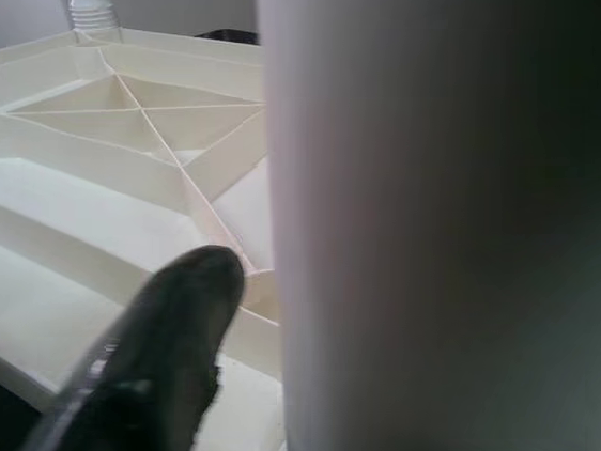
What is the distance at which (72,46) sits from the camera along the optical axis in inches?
19.28

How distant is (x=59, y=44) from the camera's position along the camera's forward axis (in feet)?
1.597

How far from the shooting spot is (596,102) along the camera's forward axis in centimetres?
4.7

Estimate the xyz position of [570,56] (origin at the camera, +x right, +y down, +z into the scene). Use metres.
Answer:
(0.030, -0.019, 0.046)

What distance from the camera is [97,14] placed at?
49.8 centimetres

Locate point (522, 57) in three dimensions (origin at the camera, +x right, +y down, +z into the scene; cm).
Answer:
(2.5, -1.9, 4.7)

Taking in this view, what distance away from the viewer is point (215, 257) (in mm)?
89

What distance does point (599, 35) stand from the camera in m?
0.045

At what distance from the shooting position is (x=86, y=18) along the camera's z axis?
490mm

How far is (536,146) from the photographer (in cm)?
5.1

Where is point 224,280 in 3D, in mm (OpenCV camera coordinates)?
(-15, 11, 85)

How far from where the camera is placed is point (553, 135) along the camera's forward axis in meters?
0.050
